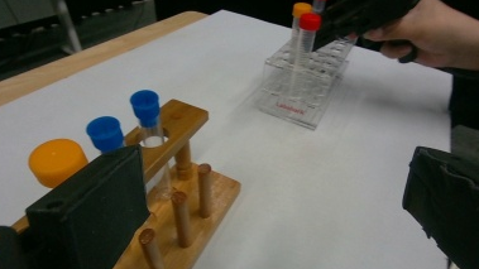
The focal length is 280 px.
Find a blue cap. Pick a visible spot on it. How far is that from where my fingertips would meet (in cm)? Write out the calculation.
Where the fingertips would meet: pixel (272, 165), depth ≈ 11.4 cm
Blue cap: pixel (104, 131), depth ≈ 13.9 cm
Ahead = object depth - fingertip depth = 13.9 - 11.4 = 2.5 cm
Right of the fingertips ≈ -8.3 cm
Down from the fingertips ≈ -1.5 cm
Total distance = sqrt(ahead^2 + right^2 + down^2) = sqrt(2.5^2 + (-8.3)^2 + (-1.5)^2) = 8.8 cm
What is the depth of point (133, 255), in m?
0.199
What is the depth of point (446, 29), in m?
0.297
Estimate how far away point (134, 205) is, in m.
0.081
